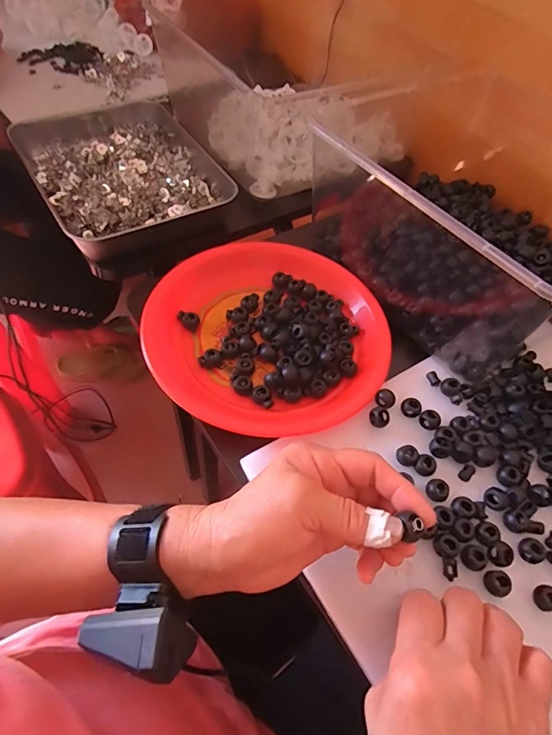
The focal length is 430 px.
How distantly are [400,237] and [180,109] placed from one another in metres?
0.430

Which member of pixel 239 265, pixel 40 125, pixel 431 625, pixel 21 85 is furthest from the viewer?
pixel 21 85

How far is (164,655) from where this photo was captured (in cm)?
23.2

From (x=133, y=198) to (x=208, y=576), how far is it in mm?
414

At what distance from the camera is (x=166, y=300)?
42.5 centimetres

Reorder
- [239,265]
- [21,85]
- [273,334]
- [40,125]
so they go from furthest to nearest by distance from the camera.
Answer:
1. [21,85]
2. [40,125]
3. [239,265]
4. [273,334]

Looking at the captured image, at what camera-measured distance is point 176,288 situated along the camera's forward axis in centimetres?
43.5

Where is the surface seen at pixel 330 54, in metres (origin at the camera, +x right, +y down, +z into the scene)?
(0.089, -0.507, 0.692)

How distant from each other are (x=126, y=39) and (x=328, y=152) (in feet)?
1.489

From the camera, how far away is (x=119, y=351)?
49.60 inches

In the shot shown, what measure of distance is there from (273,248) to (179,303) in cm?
12.2

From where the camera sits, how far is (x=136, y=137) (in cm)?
57.7

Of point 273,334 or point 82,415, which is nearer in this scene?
point 273,334

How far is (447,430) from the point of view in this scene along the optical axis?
0.368m

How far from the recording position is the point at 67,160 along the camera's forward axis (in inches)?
20.03

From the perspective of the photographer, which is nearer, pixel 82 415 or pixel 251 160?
pixel 251 160

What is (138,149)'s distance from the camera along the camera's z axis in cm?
55.6

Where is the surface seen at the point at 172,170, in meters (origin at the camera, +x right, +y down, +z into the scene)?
(-0.131, -0.250, 0.543)

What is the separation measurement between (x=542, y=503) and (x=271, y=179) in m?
0.444

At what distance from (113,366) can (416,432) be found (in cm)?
104.6

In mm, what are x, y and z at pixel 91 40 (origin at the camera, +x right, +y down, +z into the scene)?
(-311, -551, 722)

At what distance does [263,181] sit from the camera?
0.527 m

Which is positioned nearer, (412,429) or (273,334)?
(412,429)
